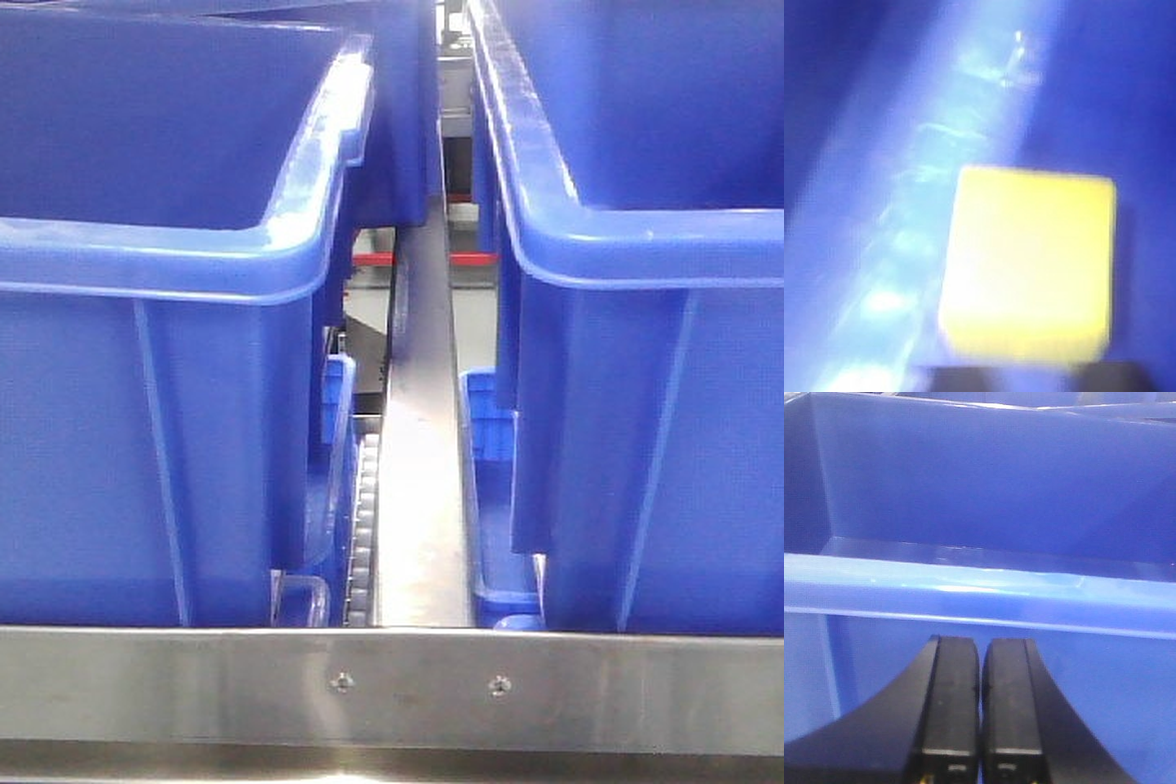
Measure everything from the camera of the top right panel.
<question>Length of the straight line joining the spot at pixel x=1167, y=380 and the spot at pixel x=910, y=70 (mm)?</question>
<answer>195</answer>
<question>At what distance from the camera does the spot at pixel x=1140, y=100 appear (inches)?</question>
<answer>13.2</answer>
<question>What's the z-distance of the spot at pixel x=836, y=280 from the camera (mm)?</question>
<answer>297</answer>
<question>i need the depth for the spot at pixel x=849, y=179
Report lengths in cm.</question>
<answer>32.0</answer>
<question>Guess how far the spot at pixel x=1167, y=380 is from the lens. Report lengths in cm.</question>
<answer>26.4</answer>
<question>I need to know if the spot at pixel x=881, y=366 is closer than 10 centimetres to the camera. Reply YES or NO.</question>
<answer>NO</answer>
